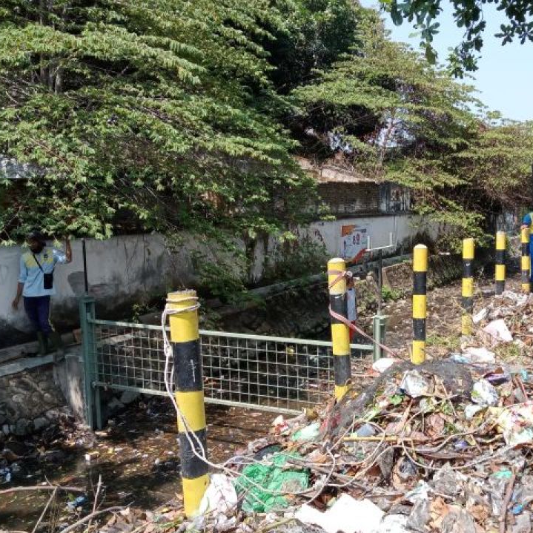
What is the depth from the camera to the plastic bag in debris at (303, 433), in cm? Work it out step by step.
Opposite edges: (292, 440), (320, 424)
Actual span parallel to the image plane ≈ 19.4 cm
Span in pixels = √((320 - 292)² + (440 - 424)²) = 32 px
Focal length ≈ 600 px
Depth = focal length × actual span / span in pixels = 600 × 19.4 / 32 = 363.8 cm
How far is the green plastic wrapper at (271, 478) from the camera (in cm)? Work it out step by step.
Opposite edges: (233, 483), (309, 483)
Actual span parallel to the image plane ≈ 36.9 cm
Span in pixels = 309 - 233 = 76 px
Depth = focal length × actual span / span in pixels = 600 × 36.9 / 76 = 291.3 cm
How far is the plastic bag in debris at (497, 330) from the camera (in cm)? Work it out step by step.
Opposite edges: (483, 331), (510, 331)
Actual span parallel to the image plane ≈ 31.0 cm
Span in pixels = 510 - 483 = 27 px
Depth = focal length × actual span / span in pixels = 600 × 31.0 / 27 = 688.9 cm
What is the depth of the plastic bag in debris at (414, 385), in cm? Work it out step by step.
Opposite edges: (399, 385), (429, 385)
Actual span parallel to the image plane ≈ 17.4 cm
Span in pixels = 429 - 399 = 30 px
Depth = focal length × actual span / span in pixels = 600 × 17.4 / 30 = 348.0 cm
